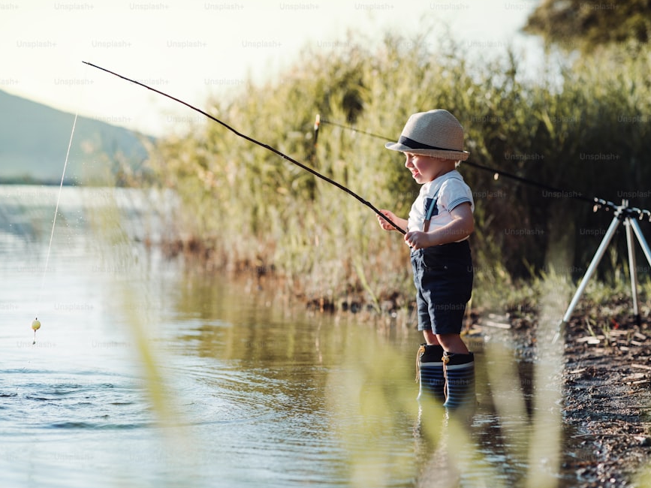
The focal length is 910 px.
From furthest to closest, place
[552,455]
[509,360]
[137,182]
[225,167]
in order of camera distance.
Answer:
[137,182], [225,167], [509,360], [552,455]

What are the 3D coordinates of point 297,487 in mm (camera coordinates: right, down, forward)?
(-119, 1042, 3907)

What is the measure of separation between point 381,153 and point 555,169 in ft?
8.18

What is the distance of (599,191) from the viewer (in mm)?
11255

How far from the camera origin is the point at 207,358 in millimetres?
6976

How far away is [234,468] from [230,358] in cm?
282

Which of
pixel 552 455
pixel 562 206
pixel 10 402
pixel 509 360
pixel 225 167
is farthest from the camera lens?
pixel 225 167

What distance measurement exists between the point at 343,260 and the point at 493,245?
173cm

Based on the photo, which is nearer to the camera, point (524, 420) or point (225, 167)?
point (524, 420)

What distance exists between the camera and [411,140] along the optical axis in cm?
526

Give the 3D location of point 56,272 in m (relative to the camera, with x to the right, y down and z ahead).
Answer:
(-3.89, 0.41, 13.27)

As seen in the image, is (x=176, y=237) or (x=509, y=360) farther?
(x=176, y=237)

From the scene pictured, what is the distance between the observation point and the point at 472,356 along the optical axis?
5.18 m

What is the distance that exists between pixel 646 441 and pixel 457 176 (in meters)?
1.75

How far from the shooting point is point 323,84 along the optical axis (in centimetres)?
1283

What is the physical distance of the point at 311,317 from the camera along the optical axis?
364 inches

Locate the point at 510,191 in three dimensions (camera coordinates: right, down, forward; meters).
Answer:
(2.15, -0.61, 10.54)

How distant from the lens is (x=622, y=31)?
28140 millimetres

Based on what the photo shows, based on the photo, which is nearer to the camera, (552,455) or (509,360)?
(552,455)

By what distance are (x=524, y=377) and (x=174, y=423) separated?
2636 mm

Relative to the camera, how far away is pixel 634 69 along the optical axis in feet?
47.8

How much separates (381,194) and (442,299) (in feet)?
15.4

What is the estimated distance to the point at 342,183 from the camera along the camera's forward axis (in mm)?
10366
